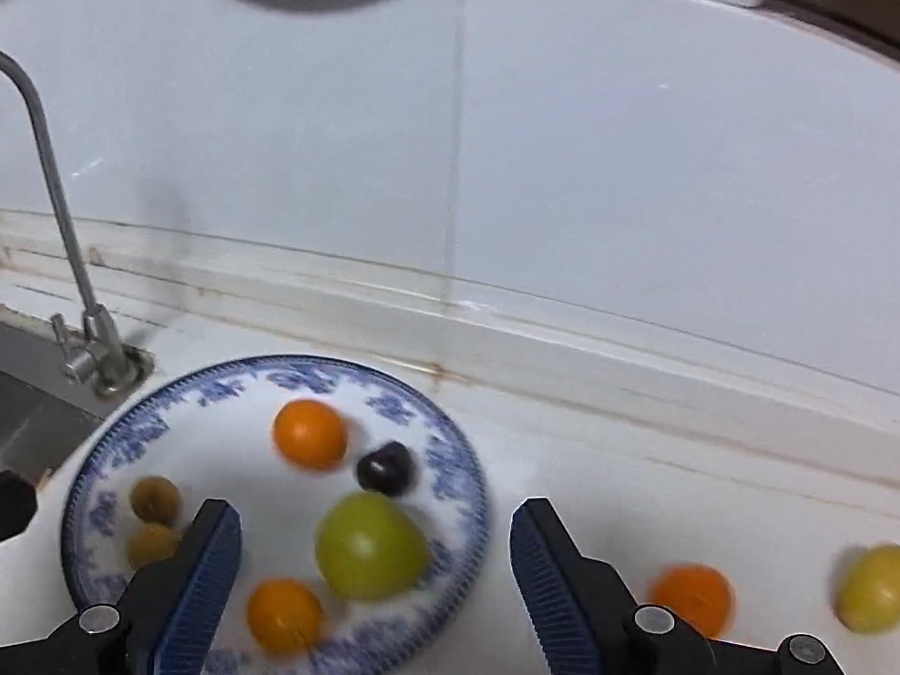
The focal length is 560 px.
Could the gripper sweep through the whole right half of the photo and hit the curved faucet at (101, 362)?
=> no
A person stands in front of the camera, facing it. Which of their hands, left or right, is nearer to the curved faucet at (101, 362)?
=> right
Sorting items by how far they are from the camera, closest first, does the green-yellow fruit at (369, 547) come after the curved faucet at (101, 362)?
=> no
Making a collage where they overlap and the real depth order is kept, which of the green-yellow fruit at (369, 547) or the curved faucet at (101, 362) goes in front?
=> the green-yellow fruit
